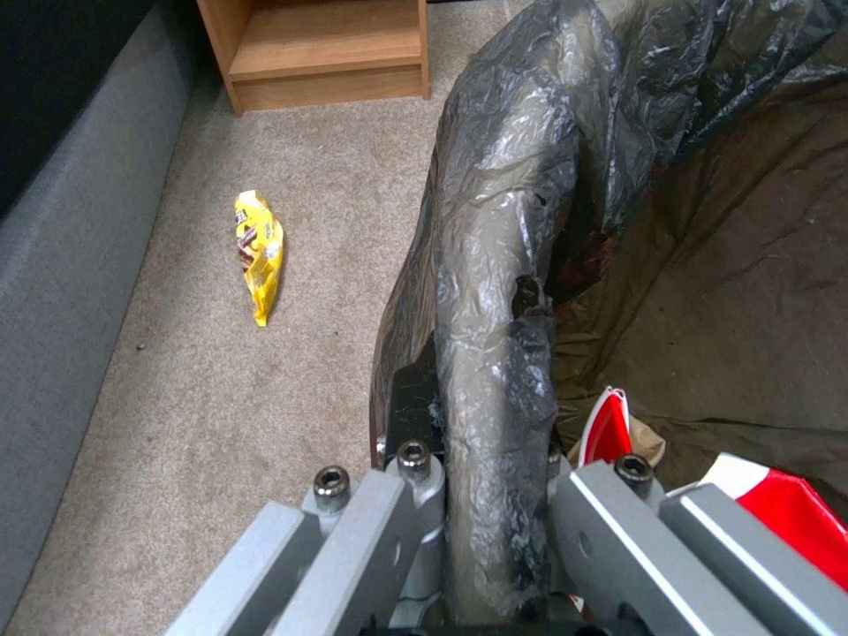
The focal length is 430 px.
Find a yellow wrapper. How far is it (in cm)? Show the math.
Location: (258, 256)
Edges: (242, 261), (284, 254)
Apparent size = sqrt((284 - 242)^2 + (261 - 254)^2) = 43 px
Real size: about 6.7 cm
Distance from the camera = focal length * real size / apparent size = 430 * 6.7 / 43 = 67.0 cm
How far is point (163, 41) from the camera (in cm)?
80.0
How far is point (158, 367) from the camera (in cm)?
59.5
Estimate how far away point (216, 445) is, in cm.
53.4
